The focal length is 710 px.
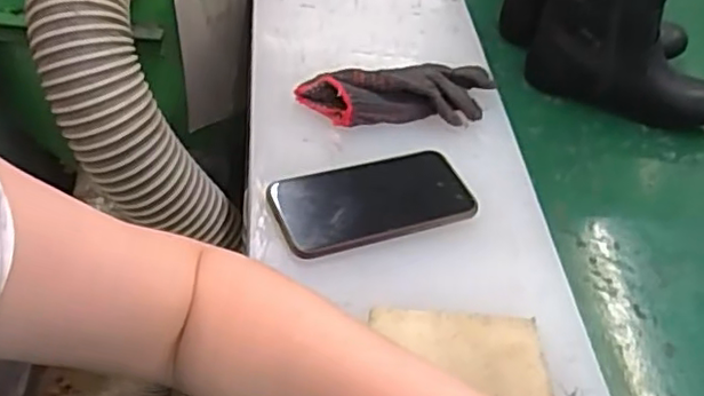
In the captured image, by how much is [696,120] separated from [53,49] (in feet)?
2.257

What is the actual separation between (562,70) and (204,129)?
538mm

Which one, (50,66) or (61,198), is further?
(50,66)

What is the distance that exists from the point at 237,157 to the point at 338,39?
16.34 inches

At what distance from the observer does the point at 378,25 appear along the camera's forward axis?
29.76 inches

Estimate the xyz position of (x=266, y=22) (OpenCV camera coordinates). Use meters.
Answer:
(-0.087, -0.178, 0.722)

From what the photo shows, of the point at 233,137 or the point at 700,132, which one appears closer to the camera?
the point at 700,132

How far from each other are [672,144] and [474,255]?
0.361 meters

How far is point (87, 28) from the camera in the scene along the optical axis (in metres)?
0.720

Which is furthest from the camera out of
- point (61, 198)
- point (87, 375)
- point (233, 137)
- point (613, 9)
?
point (87, 375)

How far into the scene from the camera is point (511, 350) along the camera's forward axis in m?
0.489

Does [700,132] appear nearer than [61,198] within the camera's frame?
No

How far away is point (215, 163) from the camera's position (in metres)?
1.101

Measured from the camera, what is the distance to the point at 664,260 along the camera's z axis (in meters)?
0.645

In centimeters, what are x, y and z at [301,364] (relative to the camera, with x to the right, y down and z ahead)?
(-2.3, 7.7, 32.8)

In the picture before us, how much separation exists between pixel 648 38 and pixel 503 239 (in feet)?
1.008

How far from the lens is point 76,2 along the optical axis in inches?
28.59

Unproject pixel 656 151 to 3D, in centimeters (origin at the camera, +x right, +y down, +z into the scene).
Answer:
(32.6, -5.0, 77.3)

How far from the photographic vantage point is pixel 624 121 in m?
0.793

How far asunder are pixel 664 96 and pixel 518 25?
20.8 centimetres

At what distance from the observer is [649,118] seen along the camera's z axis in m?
0.791

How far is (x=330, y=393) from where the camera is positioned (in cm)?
32.0

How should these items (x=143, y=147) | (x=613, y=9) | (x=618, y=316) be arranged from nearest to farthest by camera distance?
(x=618, y=316), (x=613, y=9), (x=143, y=147)
